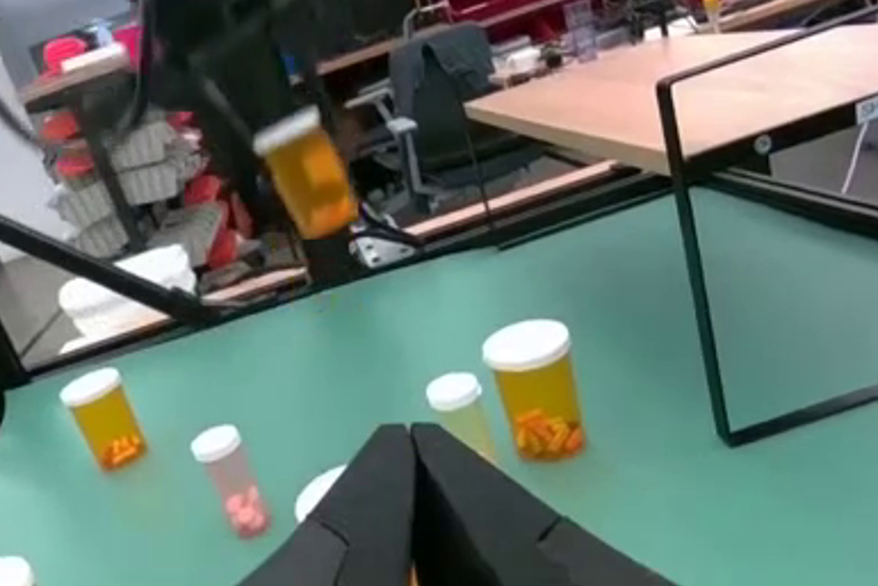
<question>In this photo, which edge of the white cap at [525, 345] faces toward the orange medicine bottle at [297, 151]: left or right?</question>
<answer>left</answer>
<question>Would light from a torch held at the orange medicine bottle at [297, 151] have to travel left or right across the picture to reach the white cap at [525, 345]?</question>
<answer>right</answer>
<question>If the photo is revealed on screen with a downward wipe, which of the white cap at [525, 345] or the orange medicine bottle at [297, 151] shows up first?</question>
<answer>the orange medicine bottle</answer>
